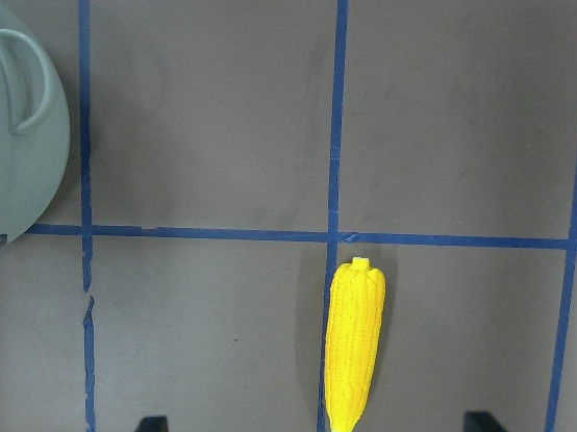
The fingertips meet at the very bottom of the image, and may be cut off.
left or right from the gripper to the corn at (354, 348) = right
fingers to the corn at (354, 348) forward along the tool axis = 27.9 cm
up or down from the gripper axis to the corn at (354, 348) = down
